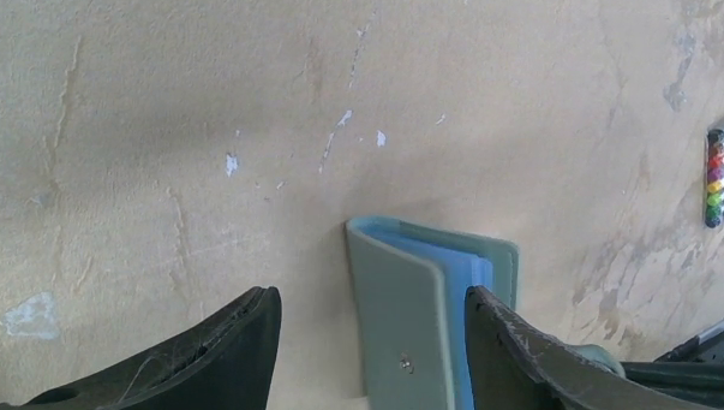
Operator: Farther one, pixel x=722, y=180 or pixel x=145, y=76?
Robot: pixel x=722, y=180
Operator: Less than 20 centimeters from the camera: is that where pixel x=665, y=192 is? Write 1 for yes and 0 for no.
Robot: 0
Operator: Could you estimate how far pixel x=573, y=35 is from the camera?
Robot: 29.6 centimeters
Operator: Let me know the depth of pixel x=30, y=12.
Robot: 16.2 centimeters
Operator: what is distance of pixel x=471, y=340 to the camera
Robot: 13.3 centimeters
